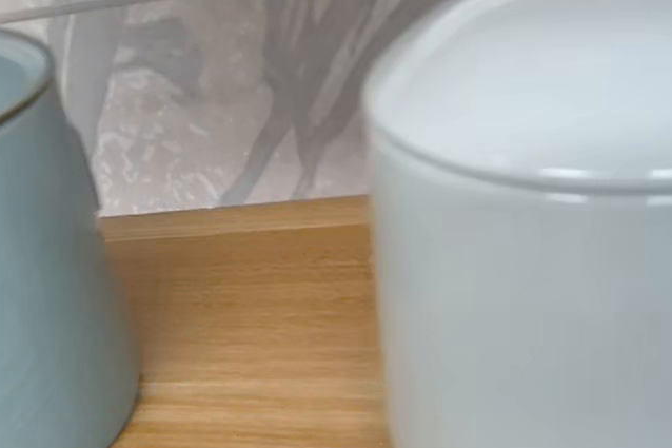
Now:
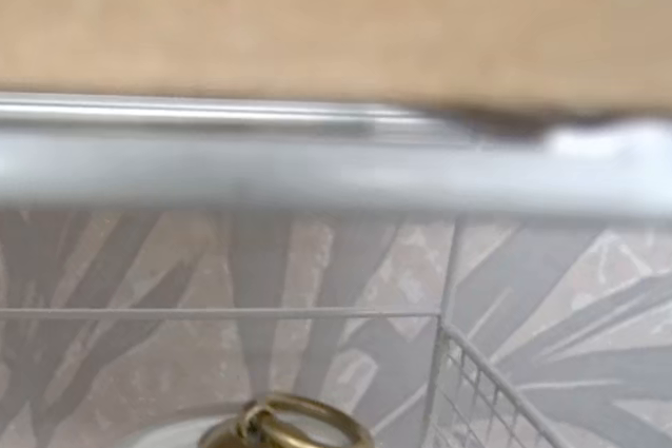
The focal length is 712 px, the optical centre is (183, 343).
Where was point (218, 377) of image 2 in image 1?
hidden
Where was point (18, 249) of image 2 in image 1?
out of view
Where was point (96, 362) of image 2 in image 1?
[366, 69]
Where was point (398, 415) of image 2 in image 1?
out of view
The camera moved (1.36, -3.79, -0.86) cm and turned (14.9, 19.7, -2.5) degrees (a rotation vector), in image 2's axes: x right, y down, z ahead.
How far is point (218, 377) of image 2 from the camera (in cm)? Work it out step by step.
Match in image 1: hidden, so can't triangulate
Estimated depth ≈ 39.2 cm
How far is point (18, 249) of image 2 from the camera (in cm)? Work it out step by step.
Match in image 1: out of view, so can't triangulate
Estimated depth ≈ 36.8 cm
